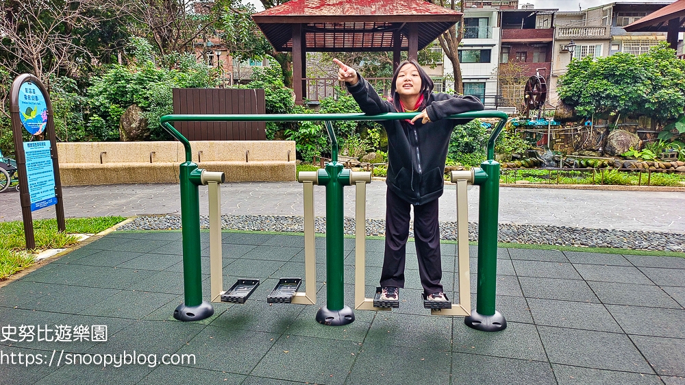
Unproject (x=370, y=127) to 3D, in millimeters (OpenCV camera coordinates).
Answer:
(783, -1802, 12336)

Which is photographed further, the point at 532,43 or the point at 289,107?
the point at 532,43

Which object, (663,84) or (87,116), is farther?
(663,84)

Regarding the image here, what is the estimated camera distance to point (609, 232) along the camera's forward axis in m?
5.00

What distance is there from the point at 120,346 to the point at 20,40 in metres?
12.2

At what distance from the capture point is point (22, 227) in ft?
16.9

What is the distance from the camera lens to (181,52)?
634 inches

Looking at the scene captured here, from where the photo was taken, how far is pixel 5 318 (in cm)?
269

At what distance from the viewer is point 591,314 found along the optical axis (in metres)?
2.74

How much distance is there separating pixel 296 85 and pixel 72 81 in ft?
19.2

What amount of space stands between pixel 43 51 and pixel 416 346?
1343 centimetres

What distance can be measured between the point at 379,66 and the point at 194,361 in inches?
919

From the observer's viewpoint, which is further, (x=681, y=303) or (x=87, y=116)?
(x=87, y=116)

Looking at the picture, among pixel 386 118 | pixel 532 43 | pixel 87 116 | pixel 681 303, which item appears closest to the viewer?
pixel 386 118

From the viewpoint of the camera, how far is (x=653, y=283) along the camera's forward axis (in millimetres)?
3283

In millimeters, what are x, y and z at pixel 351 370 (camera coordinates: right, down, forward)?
(43, 828, 2086)

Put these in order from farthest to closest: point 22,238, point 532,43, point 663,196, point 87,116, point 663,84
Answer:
point 532,43, point 663,84, point 87,116, point 663,196, point 22,238

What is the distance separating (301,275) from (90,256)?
198 centimetres

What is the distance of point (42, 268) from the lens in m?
3.65

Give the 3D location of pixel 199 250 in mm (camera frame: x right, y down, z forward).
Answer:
(-835, 338, 2619)

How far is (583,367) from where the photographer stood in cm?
210

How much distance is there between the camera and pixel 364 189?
2.45 metres

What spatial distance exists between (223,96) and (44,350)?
8614mm
